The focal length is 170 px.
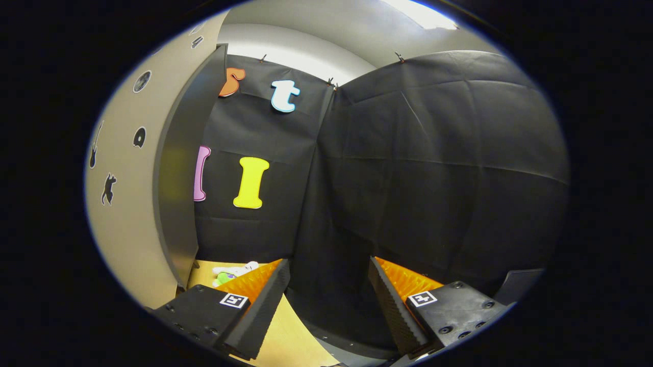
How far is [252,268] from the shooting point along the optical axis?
51.8 centimetres

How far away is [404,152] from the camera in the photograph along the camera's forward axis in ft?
1.587

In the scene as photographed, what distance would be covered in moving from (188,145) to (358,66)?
1.708 metres

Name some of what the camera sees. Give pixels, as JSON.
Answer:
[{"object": "open cabinet door", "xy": [127, 204]}]

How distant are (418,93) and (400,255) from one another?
649 mm

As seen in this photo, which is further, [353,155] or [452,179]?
[353,155]

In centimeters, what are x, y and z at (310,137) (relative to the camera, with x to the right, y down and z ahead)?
(-8.5, -31.0, 85.3)

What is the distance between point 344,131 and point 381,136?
0.221m

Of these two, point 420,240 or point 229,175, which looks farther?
point 229,175

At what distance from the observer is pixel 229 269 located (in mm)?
429

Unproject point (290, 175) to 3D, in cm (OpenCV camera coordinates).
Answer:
(-18.7, -7.2, 83.2)

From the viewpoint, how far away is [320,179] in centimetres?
82.6

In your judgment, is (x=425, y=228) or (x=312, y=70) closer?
(x=425, y=228)

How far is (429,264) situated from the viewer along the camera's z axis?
0.359m

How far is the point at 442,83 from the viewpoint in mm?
360

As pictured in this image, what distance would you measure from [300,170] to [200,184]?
519 mm

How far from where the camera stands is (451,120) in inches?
14.03

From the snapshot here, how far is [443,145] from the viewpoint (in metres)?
0.382
